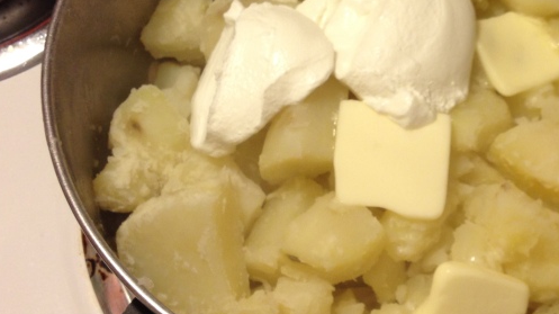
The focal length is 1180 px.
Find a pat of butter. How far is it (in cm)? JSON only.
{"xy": [390, 162], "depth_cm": 41.2}
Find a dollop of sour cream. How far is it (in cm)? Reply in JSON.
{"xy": [337, 29], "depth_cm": 43.5}
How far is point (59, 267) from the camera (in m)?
0.42
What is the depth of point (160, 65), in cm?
46.3
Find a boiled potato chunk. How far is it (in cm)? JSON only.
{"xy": [187, 252], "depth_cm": 38.8}
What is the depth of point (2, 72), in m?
0.45
